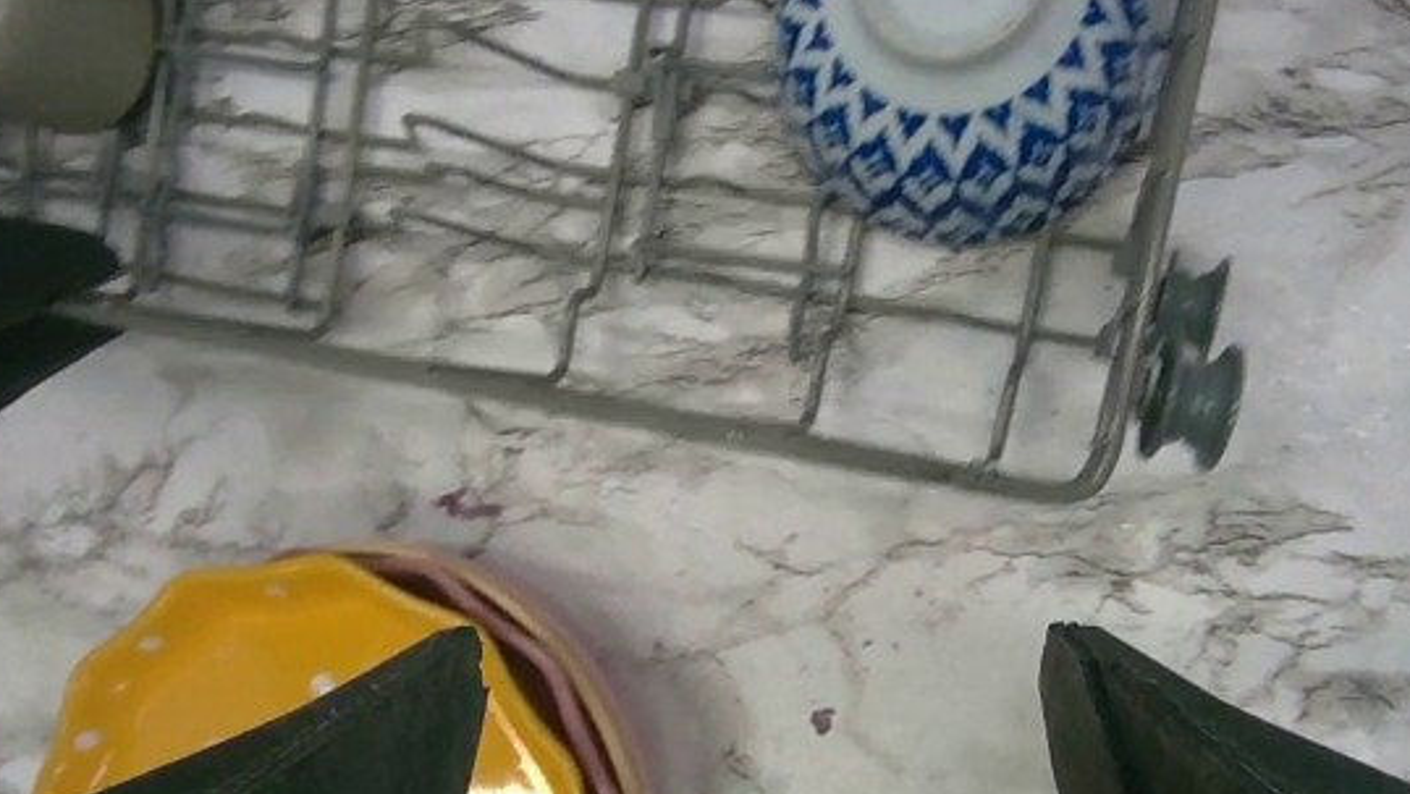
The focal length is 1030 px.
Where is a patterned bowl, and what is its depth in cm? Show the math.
Pixel: (965, 35)
Edges: (777, 65), (1157, 65)
Apparent size = 1157 - 777 = 380 px
Actual size: about 10.0 cm
Depth = focal length * actual size / apparent size = 1030 * 10.0 / 380 = 27.1 cm
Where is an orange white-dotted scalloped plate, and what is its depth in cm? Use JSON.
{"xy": [231, 651], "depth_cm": 32.8}
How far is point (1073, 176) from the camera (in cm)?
27.2
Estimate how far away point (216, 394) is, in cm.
38.5
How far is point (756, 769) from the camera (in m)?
0.345
